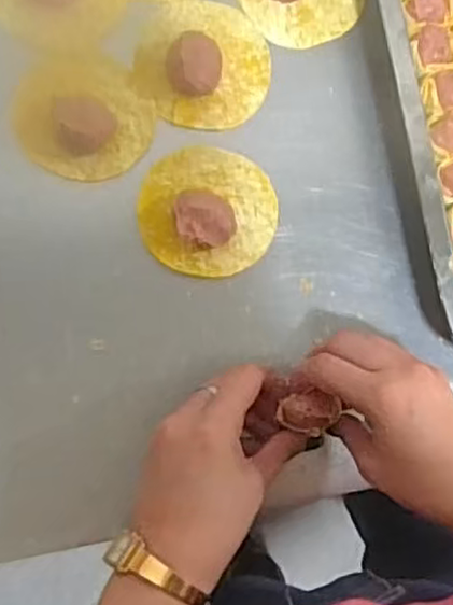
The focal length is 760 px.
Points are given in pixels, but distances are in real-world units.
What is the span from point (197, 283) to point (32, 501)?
0.158 meters

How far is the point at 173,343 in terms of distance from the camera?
470 millimetres

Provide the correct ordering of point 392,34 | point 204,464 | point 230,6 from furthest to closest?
point 230,6 > point 392,34 > point 204,464

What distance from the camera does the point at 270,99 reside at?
19.20 inches

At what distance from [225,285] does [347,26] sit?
0.187 metres

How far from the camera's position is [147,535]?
0.396 meters

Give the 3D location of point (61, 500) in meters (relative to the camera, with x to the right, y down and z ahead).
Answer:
(-0.094, 0.115, 0.456)

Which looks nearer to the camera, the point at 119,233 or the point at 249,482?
the point at 249,482

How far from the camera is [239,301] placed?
0.472m

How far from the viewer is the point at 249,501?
16.03 inches

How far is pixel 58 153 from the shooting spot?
471 mm

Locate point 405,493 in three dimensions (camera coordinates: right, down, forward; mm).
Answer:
(91, 97, 379)

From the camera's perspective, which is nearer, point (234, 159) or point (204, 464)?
point (204, 464)

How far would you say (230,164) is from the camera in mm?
478

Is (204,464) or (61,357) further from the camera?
(61,357)

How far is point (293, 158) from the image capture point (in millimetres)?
482

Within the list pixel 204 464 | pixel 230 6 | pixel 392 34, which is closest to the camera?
pixel 204 464

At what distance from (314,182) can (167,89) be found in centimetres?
10.8

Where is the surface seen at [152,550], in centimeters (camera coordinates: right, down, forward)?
(-3.6, 12.5, 38.9)

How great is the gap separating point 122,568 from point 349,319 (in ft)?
0.642

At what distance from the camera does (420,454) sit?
0.370 m

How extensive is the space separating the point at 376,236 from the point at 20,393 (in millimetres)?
235

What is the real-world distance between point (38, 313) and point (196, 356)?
96 mm
